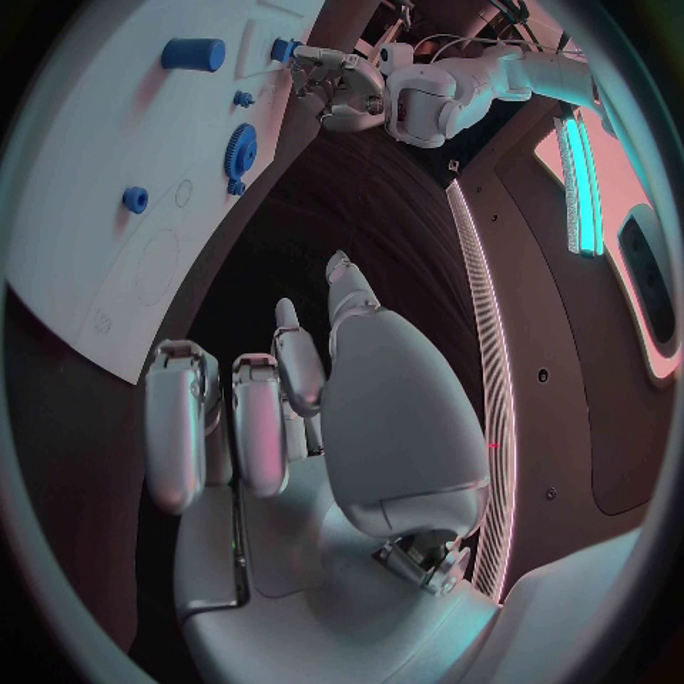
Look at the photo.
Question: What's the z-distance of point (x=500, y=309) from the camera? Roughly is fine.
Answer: 1.5 meters

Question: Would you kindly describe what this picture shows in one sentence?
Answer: A wrist camera looks over a robot's silver-grey hand towards a white board with blue plastic parts on it, while another robot hand reaches for a blue part at the board's edge.

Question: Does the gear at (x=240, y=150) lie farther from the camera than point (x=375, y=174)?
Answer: no

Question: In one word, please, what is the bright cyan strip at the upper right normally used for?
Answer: Lighting

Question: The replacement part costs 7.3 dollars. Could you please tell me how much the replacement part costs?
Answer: 7.3 dollars

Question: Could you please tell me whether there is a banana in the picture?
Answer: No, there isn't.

